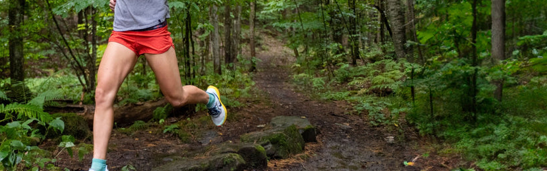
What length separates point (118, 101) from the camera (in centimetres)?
772

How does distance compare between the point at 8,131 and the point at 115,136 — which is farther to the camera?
the point at 115,136

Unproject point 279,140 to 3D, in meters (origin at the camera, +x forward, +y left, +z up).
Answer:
(5.51, -0.09, -0.64)

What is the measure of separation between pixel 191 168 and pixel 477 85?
411 centimetres

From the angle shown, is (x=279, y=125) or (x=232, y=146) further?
(x=279, y=125)

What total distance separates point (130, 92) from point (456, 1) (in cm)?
548

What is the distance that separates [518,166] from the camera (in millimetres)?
4539

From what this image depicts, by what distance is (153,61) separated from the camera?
12.1ft

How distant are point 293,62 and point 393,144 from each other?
1397cm

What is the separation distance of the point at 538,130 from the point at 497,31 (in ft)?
5.22

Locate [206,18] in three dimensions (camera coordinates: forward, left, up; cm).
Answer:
(893, 120, 125)

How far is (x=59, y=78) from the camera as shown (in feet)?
44.2

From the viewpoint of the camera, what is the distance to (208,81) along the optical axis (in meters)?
8.30

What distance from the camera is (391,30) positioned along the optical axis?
9.35 meters

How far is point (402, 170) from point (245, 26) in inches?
983

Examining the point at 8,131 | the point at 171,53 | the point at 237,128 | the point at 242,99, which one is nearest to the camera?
the point at 171,53

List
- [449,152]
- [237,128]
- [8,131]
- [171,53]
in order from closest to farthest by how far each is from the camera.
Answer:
[171,53] → [8,131] → [449,152] → [237,128]

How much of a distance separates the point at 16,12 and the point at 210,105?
15.5 ft

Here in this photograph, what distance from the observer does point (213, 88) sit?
4.61 metres

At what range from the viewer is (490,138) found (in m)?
5.40

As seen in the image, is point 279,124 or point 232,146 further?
point 279,124

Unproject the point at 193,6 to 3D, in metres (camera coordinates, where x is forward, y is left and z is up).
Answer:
(6.52, 1.06, 1.07)

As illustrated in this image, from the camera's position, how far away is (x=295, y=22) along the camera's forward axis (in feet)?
45.8
